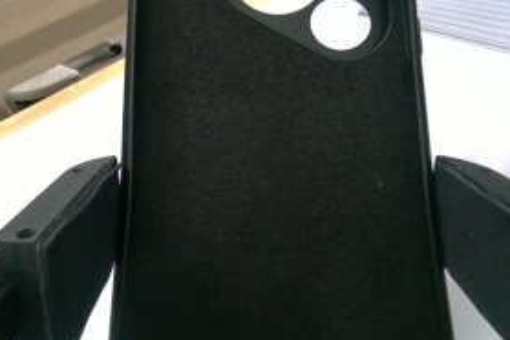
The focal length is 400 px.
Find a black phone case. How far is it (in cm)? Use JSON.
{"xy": [282, 278], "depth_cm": 9.0}
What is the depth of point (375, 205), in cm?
9.2
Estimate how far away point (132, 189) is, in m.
0.09
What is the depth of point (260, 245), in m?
0.09
